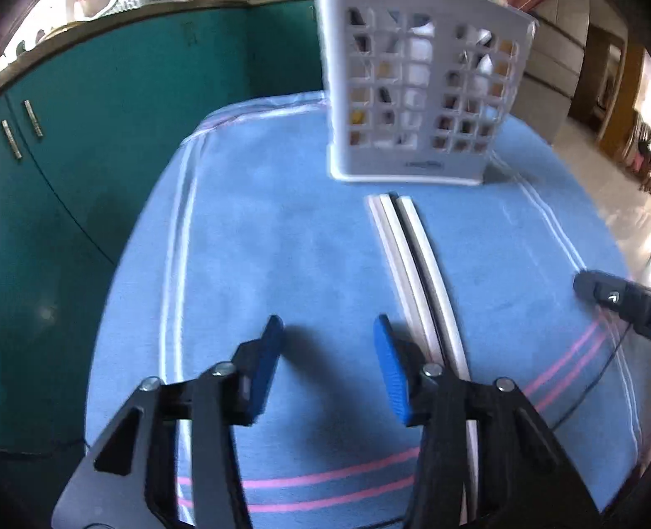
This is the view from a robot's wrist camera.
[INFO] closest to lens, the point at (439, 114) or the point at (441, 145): The point at (439, 114)
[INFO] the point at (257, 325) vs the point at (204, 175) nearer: The point at (257, 325)
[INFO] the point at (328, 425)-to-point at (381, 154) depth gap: 7.2cm
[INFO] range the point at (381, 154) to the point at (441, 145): 4.8cm
